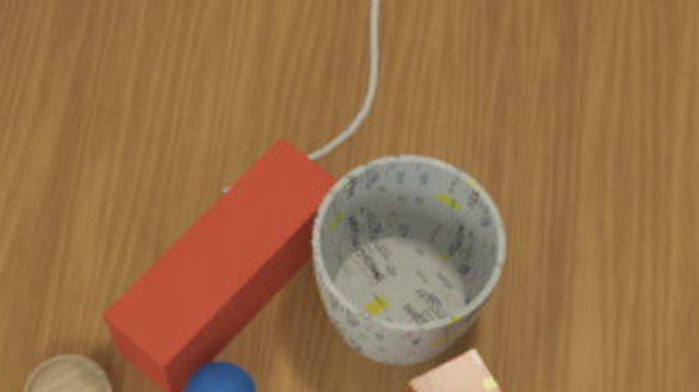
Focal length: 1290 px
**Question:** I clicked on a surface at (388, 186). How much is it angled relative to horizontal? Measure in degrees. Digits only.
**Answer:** 86

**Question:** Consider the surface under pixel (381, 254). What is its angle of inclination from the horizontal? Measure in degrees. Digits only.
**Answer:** 0

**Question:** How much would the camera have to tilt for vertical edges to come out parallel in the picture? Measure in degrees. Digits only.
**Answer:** 64

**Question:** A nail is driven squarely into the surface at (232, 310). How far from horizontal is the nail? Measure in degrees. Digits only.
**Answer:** 1

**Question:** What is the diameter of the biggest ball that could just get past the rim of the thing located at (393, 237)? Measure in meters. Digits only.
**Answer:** 0.131

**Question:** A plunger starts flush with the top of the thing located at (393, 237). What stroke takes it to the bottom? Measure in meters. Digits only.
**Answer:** 0.111

